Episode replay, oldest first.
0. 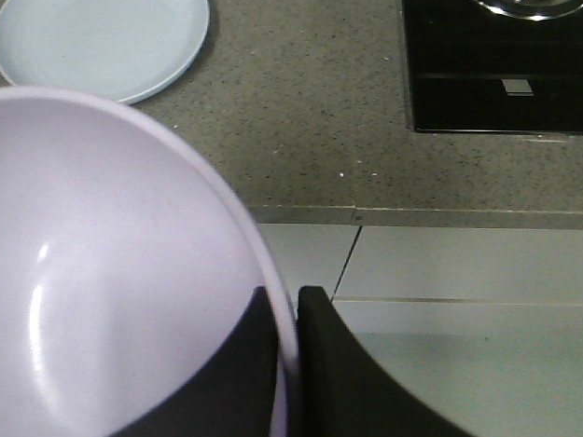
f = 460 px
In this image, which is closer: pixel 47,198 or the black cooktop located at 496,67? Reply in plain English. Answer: Pixel 47,198, I think.
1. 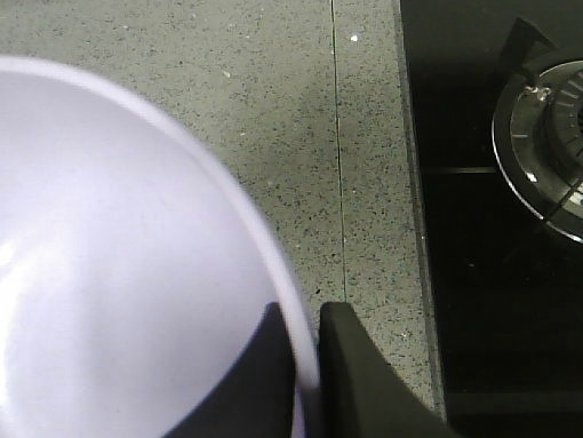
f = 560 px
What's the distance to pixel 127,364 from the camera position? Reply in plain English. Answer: It's 167mm away.
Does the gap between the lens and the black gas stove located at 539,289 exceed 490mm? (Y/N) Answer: N
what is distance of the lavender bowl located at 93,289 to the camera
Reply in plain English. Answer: Somewhere near 170mm.
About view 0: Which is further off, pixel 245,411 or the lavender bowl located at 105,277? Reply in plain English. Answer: the lavender bowl located at 105,277
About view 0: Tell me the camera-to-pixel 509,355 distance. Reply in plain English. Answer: Its depth is about 1069mm.
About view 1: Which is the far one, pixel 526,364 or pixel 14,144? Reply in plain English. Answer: Pixel 526,364 lies farther out.
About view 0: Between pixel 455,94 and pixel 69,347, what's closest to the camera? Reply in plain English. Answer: Should be pixel 69,347.
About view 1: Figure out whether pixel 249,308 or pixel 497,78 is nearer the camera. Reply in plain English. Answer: Pixel 249,308 is closer.
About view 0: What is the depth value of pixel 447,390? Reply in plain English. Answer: It's 1063mm away.
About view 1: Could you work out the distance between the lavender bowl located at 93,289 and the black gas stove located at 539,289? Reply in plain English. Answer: I get 317mm.
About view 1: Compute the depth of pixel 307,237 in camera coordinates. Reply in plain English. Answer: It's 411mm away.
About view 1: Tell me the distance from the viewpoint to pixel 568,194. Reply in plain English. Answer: It's 395mm away.
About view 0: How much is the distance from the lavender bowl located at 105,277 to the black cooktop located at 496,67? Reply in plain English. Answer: Best guess: 469mm.
